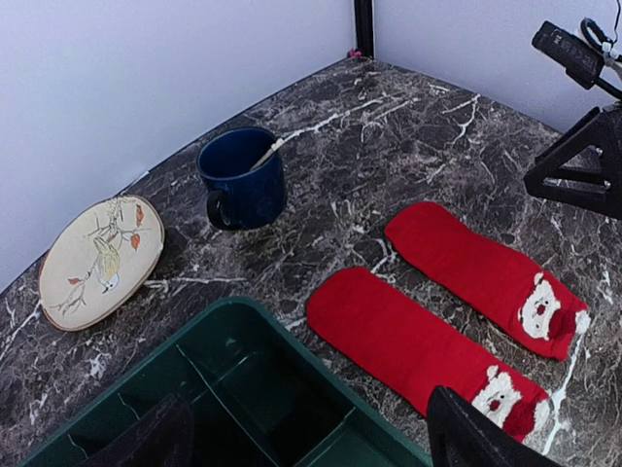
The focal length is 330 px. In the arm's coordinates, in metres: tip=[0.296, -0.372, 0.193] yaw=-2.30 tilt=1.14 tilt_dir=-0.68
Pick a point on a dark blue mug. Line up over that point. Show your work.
Dark blue mug: pixel (247, 198)
Where the gripper would land: (335, 451)
Gap right in the image ≈ -0.071 m
Gap up in the image ≈ 0.229 m
Image right, in the arm's axes = (cos(yaw), sin(yaw)) = (cos(-2.30), sin(-2.30)) = (-0.666, -0.746)
Image up, in the arm's axes = (-sin(yaw), cos(yaw)) = (0.746, -0.666)
Move = gap right · image right + gap up · image up = -0.071 · (-0.666, -0.746) + 0.229 · (0.746, -0.666) = (0.218, -0.100) m
Goal = tip + move = (0.296, -0.372) + (0.218, -0.100) = (0.514, -0.472) m
Length of the move = √(0.218² + (-0.100)²) = 0.240 m
Already lined up (within 0.02 m)? 0.240 ≥ 0.02, so no
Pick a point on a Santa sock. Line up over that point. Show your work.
Santa sock: pixel (387, 333)
Where the gripper would land: (335, 451)
Gap right in the image ≈ 0.051 m
Gap up in the image ≈ 0.097 m
Image right, in the arm's axes = (cos(yaw), sin(yaw)) = (cos(-2.30), sin(-2.30)) = (-0.666, -0.746)
Image up, in the arm's axes = (-sin(yaw), cos(yaw)) = (0.746, -0.666)
Move = gap right · image right + gap up · image up = 0.051 · (-0.666, -0.746) + 0.097 · (0.746, -0.666) = (0.038, -0.103) m
Goal = tip + move = (0.296, -0.372) + (0.038, -0.103) = (0.334, -0.475) m
Length of the move = √(0.038² + (-0.103)²) = 0.110 m
Already lined up (within 0.02 m)? 0.110 ≥ 0.02, so no
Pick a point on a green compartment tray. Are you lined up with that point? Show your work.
Green compartment tray: pixel (268, 406)
Where the gripper would land: (335, 451)
Gap right in the image ≈ -0.053 m
Gap up in the image ≈ 0.040 m
Image right, in the arm's axes = (cos(yaw), sin(yaw)) = (cos(-2.30), sin(-2.30)) = (-0.666, -0.746)
Image up, in the arm's axes = (-sin(yaw), cos(yaw)) = (0.746, -0.666)
Move = gap right · image right + gap up · image up = -0.053 · (-0.666, -0.746) + 0.040 · (0.746, -0.666) = (0.065, 0.013) m
Goal = tip + move = (0.296, -0.372) + (0.065, 0.013) = (0.361, -0.359) m
Length of the move = √(0.065² + 0.013²) = 0.066 m
Lined up (within 0.02 m)? 0.066 ≥ 0.02, so no
